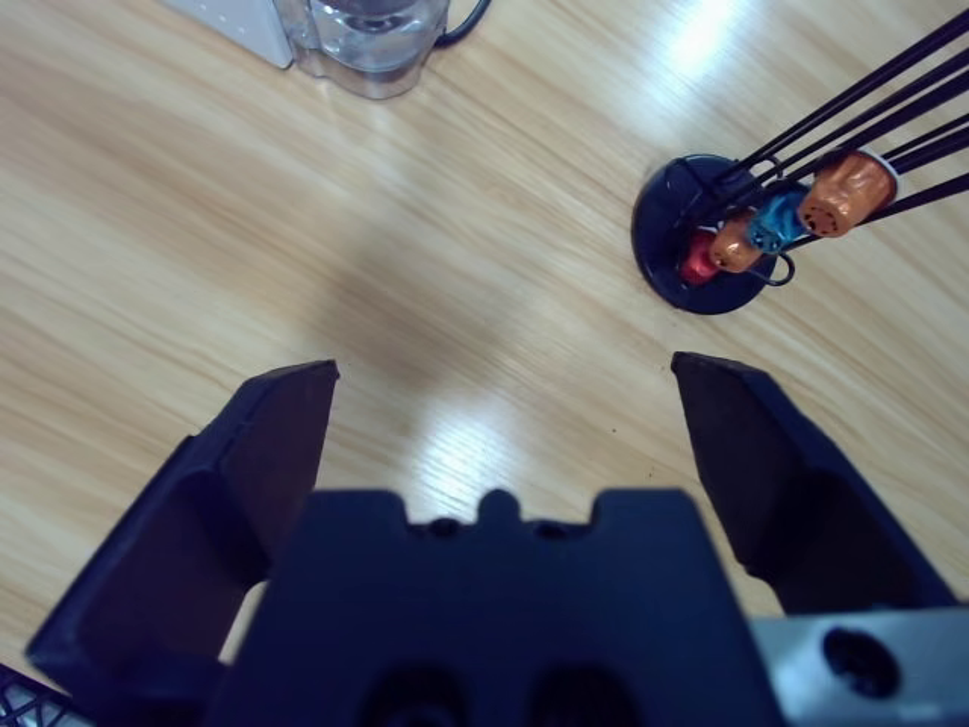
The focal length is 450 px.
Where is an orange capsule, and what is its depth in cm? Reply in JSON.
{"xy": [856, 185], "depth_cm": 18.5}
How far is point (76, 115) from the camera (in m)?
0.244
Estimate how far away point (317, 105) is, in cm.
27.0
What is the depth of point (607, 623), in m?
0.043
